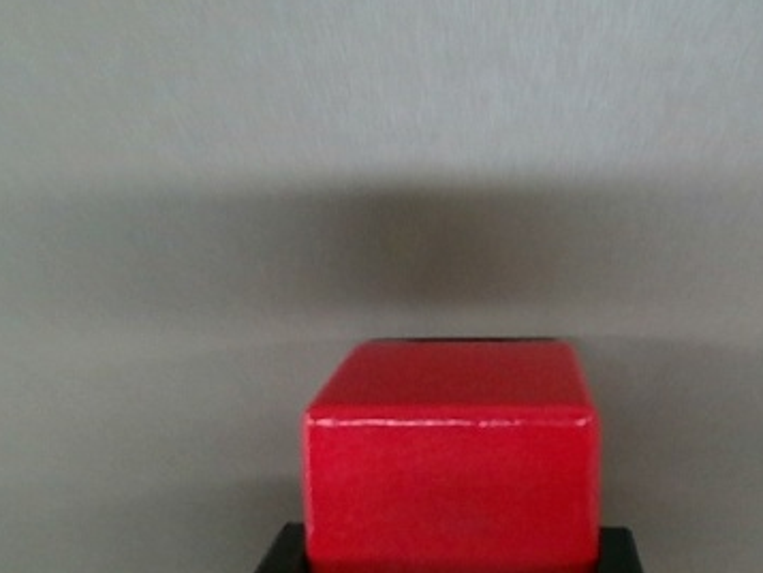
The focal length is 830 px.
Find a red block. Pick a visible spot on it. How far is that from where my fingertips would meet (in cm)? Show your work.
Where the fingertips would meet: pixel (454, 570), depth: about 16.4 cm
Red block: pixel (449, 450), depth: about 13.7 cm
Ahead = object depth - fingertip depth = 13.7 - 16.4 = -2.7 cm
Right of the fingertips: about 0.1 cm
Down from the fingertips: about -3.0 cm
Total distance = sqrt(ahead^2 + right^2 + down^2) = sqrt((-2.7)^2 + 0.1^2 + (-3.0)^2) = 4.0 cm
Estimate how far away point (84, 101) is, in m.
0.179
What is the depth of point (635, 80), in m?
0.181
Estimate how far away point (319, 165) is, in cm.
18.2
